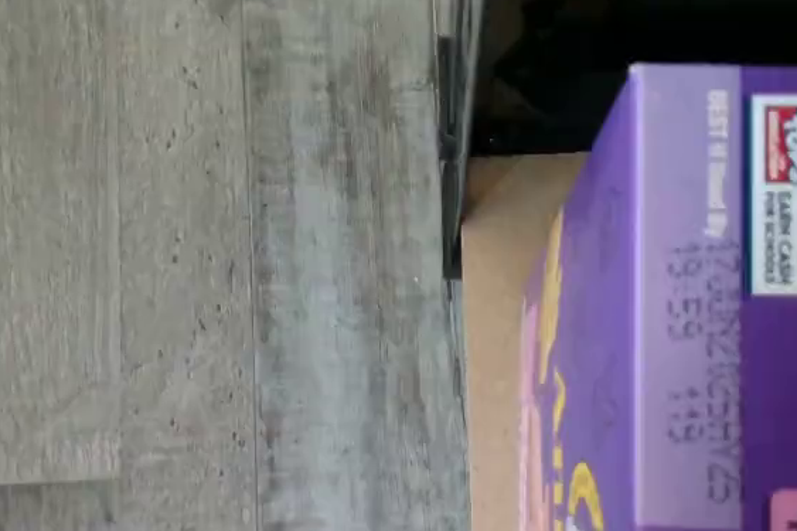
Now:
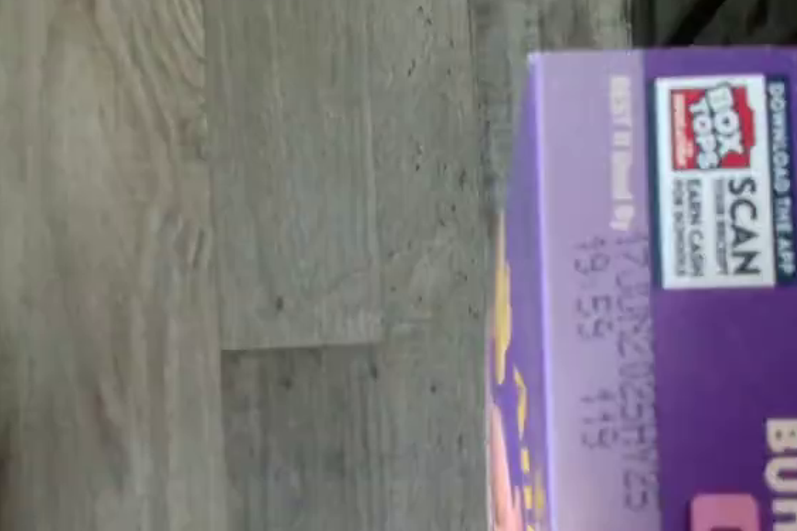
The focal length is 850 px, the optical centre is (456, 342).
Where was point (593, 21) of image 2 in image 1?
[394, 85]
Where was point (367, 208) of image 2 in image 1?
[109, 309]
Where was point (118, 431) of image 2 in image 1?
out of view
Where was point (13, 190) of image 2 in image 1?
out of view
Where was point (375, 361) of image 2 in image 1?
[111, 502]
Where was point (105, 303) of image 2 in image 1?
out of view
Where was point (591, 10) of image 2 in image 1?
[392, 72]
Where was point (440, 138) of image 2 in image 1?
[205, 223]
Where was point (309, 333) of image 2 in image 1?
[28, 466]
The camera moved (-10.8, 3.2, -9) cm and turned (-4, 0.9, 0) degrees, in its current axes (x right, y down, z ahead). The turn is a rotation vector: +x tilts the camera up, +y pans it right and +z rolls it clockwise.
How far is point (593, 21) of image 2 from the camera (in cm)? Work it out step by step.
In image 1: (394, 85)
Lens distortion: small
Without the rotation = (394, 85) rotated by (4, -0.9, 0) degrees = (379, 18)
Parallax in x = 379 - 593 = -214 px
Pixels from centre = 379 - 456 = -77 px
Depth = (focal length × move right - pixels from centre × move ahead) / parallax = (850 × (-10.8) - (-77) × (-9)) / (-214) = (-9180 - 693) / (-214) = -9873 / (-214) = 46.1 cm
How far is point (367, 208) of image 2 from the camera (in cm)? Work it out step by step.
In image 1: (109, 309)
Lens distortion: small
Without the rotation = (109, 309) rotated by (4, -0.9, 0) degrees = (91, 249)
Parallax in x = 91 - 367 = -276 px
Pixels from centre = 91 - 456 = -365 px
Depth = (focal length × move right - pixels from centre × move ahead) / parallax = (850 × (-10.8) - (-365) × (-9)) / (-276) = (-9180 - 3285) / (-276) = -12465 / (-276) = 45.2 cm
